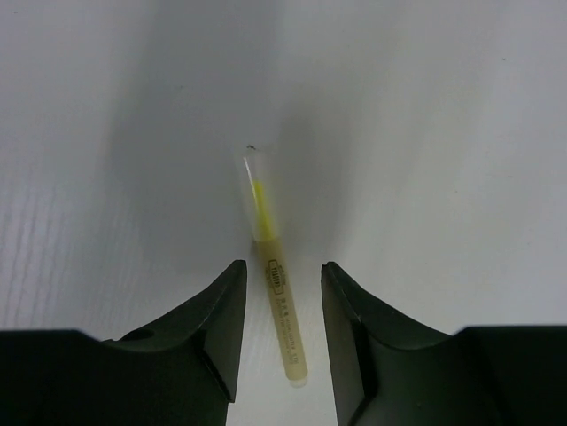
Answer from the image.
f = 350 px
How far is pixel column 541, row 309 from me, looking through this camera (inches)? 8.5 in
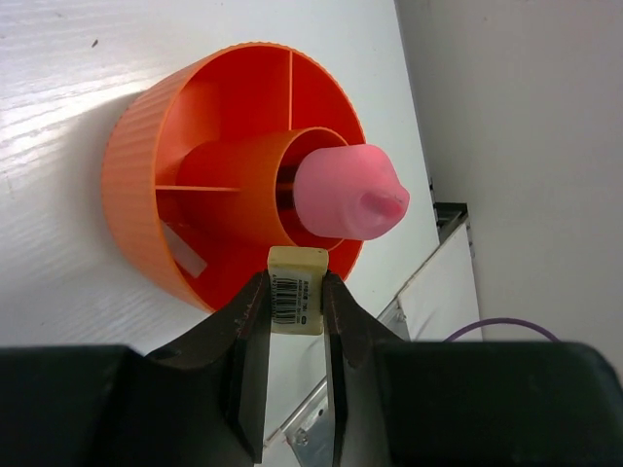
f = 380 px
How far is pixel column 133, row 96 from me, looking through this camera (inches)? 9.2 in
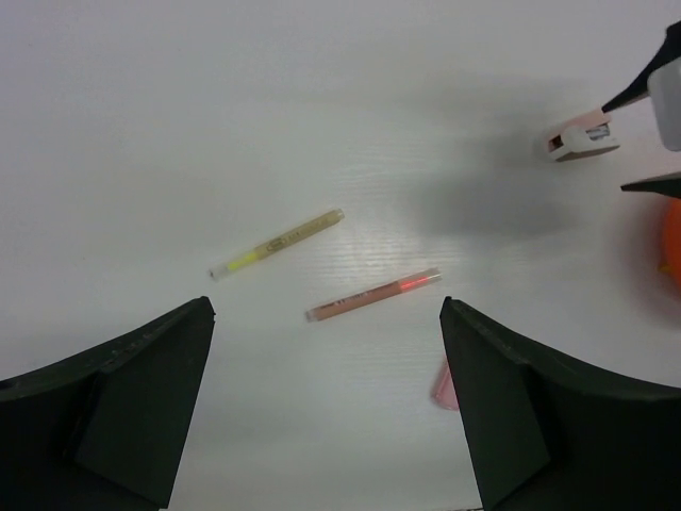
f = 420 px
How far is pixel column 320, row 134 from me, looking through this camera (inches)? 14.6 in
